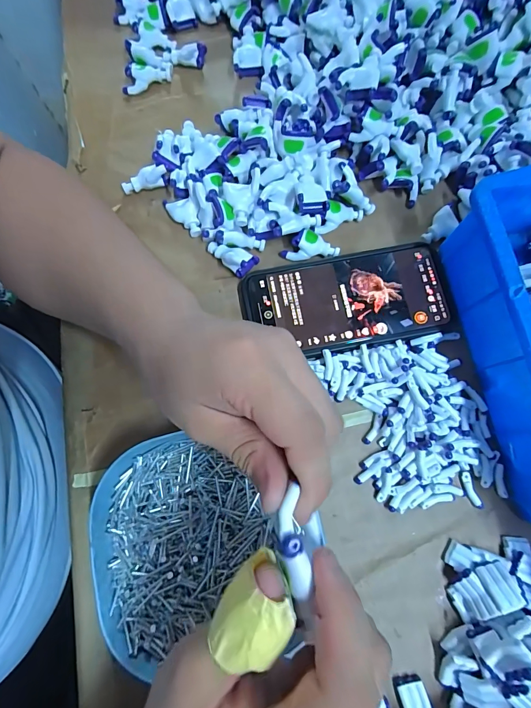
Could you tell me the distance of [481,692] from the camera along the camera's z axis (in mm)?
208

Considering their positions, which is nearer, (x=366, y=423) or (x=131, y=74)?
(x=366, y=423)

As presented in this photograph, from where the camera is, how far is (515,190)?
9.28 inches

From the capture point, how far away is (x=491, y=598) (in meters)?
0.216

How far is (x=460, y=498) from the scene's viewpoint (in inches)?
9.78

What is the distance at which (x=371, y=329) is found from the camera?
0.272 metres

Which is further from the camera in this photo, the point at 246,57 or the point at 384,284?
the point at 246,57

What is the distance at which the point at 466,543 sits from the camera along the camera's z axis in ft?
0.796

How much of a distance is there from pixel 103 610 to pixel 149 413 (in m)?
0.124

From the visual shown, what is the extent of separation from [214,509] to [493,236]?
257mm

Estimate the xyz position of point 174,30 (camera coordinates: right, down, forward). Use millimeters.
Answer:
(-95, -335, 358)

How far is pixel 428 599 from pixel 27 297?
0.361 meters

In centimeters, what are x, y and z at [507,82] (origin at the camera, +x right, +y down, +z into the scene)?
(21.8, -24.5, 31.1)

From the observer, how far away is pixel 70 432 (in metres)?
0.265

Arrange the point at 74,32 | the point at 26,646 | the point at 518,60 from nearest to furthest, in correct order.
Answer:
the point at 26,646, the point at 518,60, the point at 74,32

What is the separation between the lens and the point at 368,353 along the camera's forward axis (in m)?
0.265

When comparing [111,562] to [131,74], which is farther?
[131,74]

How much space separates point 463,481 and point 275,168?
0.285 m

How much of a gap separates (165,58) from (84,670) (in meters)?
0.527

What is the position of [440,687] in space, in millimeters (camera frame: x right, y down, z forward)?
(113, 216, 224)

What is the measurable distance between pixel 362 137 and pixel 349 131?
0.044ft

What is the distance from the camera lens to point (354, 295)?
0.278 m

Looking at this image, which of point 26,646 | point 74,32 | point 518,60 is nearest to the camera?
point 26,646
